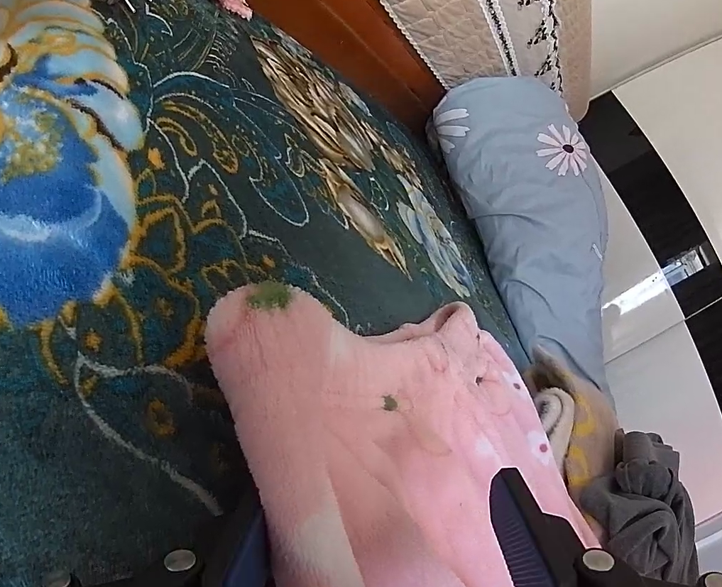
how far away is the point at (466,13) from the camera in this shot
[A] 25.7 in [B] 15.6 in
A
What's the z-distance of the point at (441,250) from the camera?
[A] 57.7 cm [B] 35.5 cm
A
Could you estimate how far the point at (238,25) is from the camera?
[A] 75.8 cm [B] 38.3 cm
B
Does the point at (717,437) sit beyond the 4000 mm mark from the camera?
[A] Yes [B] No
B
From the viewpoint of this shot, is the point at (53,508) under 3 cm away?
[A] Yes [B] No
B
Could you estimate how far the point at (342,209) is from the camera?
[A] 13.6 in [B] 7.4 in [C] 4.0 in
A
